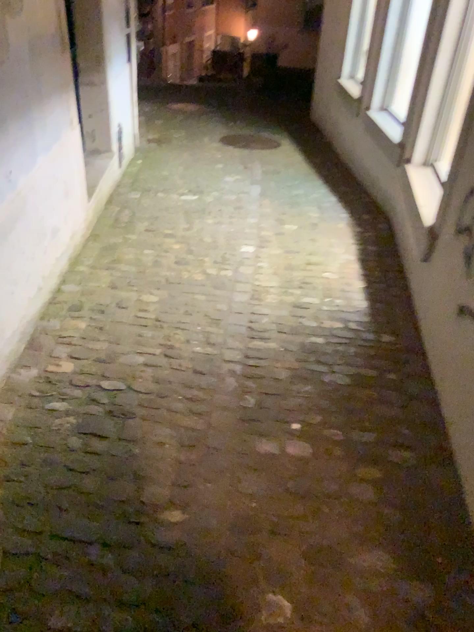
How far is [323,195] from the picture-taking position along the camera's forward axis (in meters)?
4.14

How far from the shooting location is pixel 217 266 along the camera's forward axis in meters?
2.91

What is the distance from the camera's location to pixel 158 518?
56.9 inches

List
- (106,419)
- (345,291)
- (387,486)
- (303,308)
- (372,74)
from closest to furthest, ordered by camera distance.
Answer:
(387,486) < (106,419) < (303,308) < (345,291) < (372,74)

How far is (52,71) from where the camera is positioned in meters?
2.31

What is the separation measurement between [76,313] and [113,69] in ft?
7.94

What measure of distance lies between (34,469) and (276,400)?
2.78 ft

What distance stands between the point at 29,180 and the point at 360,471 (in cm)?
160

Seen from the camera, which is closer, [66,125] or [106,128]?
[66,125]

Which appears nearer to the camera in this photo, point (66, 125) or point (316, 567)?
point (316, 567)

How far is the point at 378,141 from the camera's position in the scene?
4.34 meters

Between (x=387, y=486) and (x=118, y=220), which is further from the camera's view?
(x=118, y=220)

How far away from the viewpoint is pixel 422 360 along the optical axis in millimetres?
2176

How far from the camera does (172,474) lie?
159 cm

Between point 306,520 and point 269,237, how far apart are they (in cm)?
214

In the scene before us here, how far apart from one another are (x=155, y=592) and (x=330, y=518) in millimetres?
515

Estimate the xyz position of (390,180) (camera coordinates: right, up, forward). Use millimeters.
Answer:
(1157, 969, 3926)

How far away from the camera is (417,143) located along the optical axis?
3.44 meters

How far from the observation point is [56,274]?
250 cm

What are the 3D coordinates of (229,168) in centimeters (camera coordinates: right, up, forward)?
(-6, 126, 468)

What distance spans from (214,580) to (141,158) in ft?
13.5

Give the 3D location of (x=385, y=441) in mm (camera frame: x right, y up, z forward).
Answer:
(498, -443, 1744)

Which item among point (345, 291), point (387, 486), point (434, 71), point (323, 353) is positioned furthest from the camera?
point (434, 71)
